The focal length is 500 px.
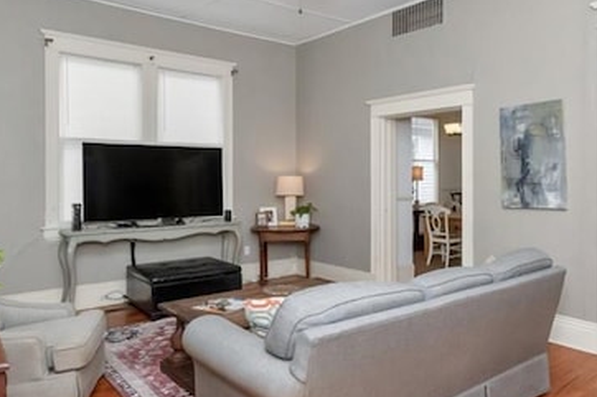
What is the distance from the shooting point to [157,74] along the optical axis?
5.97m

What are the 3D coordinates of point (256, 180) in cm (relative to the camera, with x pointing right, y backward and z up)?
(-49, -664, 23)

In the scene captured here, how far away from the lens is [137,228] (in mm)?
5561

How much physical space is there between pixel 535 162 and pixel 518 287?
1872 millimetres

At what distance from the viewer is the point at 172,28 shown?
604 centimetres

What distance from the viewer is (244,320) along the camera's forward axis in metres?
3.12

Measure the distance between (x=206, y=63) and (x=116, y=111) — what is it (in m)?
1.16

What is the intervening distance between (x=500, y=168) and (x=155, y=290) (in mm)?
3365

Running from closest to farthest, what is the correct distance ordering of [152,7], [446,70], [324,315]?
[324,315]
[446,70]
[152,7]

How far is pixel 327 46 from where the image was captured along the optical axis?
6340 millimetres

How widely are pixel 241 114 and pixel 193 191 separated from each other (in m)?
1.18

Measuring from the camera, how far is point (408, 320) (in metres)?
1.92

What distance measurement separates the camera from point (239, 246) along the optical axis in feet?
20.3

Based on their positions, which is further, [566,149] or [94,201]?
[94,201]

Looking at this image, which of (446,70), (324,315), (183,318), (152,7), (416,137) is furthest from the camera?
(416,137)

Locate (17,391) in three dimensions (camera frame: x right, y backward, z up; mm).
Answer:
(-1408, -2844, -996)

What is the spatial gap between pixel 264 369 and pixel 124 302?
14.1ft

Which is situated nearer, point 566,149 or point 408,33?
point 566,149

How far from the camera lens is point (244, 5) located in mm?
5491

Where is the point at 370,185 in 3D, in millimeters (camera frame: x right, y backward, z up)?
(862, -5805, 153)

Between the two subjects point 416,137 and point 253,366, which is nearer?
point 253,366

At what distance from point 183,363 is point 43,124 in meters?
3.16

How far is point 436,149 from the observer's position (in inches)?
391
